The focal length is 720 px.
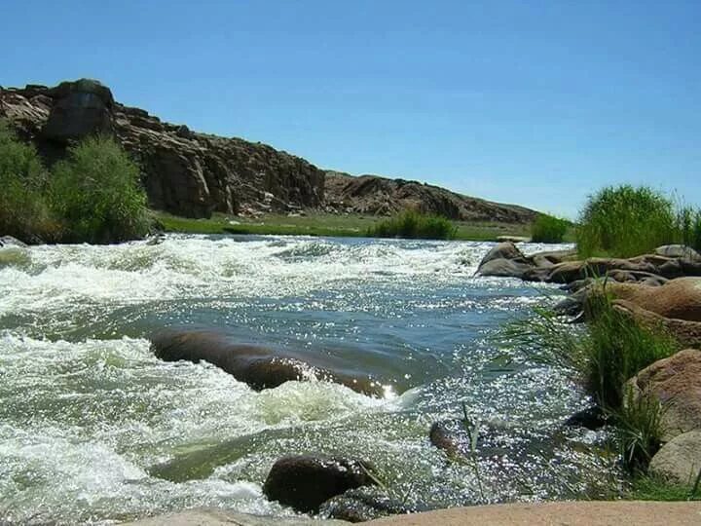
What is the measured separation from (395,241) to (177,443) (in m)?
30.2

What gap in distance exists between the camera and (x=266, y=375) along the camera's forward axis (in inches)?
305

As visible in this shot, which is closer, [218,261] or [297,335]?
[297,335]

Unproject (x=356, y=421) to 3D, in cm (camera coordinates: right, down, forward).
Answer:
(6, 143, 650)

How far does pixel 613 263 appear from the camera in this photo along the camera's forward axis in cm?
1564

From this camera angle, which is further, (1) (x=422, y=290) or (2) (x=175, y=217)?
(2) (x=175, y=217)

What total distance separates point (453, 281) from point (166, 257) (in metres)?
7.77

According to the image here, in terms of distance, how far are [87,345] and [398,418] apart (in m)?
5.06

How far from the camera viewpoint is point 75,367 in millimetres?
8461

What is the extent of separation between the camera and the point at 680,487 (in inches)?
144

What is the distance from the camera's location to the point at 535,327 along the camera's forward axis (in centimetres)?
677

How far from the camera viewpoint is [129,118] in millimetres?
61500

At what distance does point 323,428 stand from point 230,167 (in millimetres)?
73944

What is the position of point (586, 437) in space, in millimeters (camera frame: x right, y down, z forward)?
(1908, 1412, 5797)

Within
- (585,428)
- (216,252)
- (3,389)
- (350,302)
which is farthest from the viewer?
(216,252)

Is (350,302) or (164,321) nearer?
(164,321)

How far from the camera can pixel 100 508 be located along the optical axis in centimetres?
456

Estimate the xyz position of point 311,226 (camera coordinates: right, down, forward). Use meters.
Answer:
(-3.06, -2.83, 55.62)

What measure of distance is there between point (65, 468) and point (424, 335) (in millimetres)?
6521

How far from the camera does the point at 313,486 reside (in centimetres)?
471

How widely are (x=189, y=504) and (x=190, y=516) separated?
1888 millimetres

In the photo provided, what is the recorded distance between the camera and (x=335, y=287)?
17.1 metres

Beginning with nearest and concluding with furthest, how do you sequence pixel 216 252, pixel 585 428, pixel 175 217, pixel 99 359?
pixel 585 428 → pixel 99 359 → pixel 216 252 → pixel 175 217
